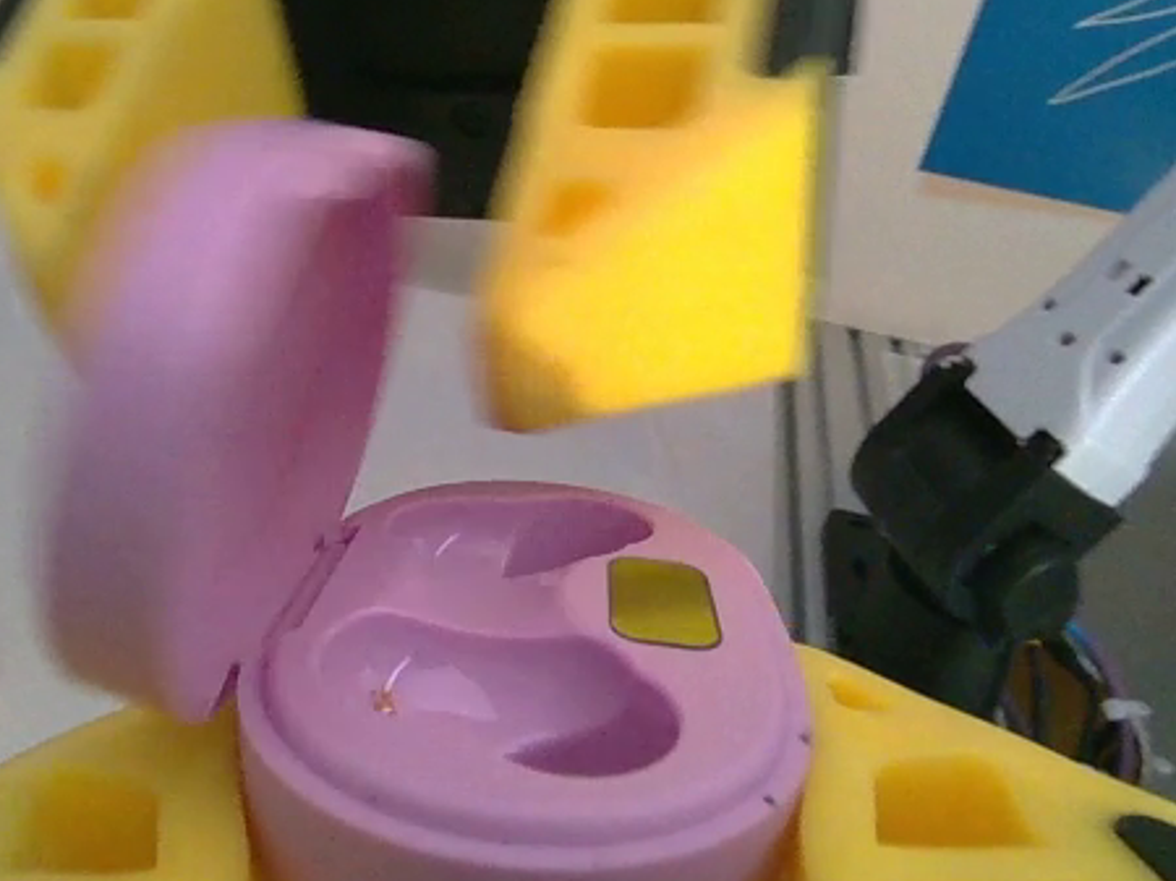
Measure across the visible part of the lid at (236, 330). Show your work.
Actual size ≈ 3.7 cm
Opposite edges: (148, 702), (285, 125)
Size in the image = √((285 − 148)² + (702 − 125)²) = 593 px
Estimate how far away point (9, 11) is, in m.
0.117
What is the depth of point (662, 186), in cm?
8.5
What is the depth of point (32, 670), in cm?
40.8
